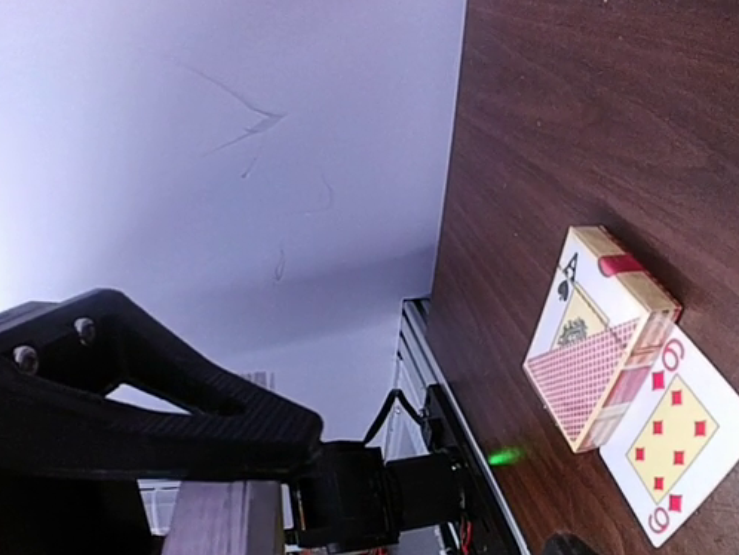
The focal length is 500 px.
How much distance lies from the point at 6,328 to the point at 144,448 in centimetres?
4.7

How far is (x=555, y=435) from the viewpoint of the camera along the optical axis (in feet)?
0.902

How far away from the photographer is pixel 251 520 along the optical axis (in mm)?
74

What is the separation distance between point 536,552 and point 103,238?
0.471 m

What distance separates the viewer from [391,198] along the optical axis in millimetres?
486

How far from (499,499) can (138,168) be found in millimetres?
421

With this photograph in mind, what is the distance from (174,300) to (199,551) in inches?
18.79

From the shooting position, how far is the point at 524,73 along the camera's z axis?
0.282 m

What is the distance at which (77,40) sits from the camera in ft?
1.155

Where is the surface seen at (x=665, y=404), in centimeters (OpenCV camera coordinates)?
(12.8, 5.3, 18.7)

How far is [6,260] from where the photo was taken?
1.451 ft

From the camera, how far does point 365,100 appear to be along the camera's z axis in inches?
16.85

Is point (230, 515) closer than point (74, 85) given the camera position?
Yes

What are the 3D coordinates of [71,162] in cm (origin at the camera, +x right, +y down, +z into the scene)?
(-27.9, -11.1, 40.9)

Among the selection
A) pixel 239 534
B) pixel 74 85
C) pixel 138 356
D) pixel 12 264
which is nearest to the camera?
pixel 239 534

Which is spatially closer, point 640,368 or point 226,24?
point 640,368

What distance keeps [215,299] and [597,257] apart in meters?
0.405

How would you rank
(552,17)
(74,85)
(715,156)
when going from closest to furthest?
(715,156) < (552,17) < (74,85)

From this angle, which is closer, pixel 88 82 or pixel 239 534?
pixel 239 534

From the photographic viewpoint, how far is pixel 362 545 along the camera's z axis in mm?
339

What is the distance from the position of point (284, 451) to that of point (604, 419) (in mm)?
181

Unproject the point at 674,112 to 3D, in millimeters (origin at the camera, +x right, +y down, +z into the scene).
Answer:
(123, -68, 172)

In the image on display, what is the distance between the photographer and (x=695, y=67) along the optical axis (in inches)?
6.16
